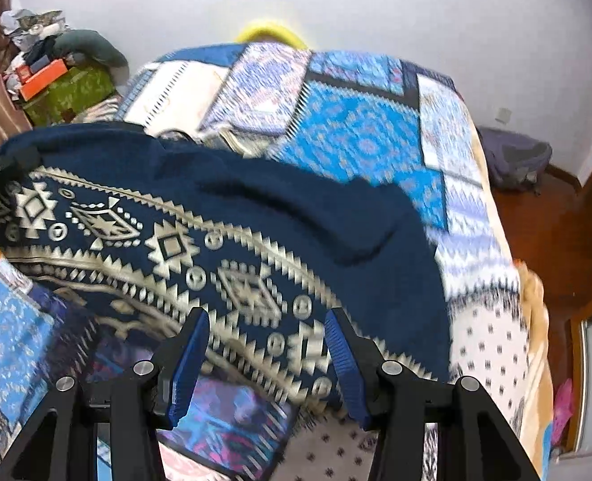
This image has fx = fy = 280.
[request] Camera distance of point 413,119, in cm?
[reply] 44.1 cm.
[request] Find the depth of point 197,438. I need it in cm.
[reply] 16.3 cm.
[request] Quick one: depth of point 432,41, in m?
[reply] 0.889 m.
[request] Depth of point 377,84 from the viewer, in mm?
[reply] 457 mm.
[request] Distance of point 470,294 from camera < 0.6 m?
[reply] Yes.
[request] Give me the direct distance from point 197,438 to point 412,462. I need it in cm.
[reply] 19.0 cm.
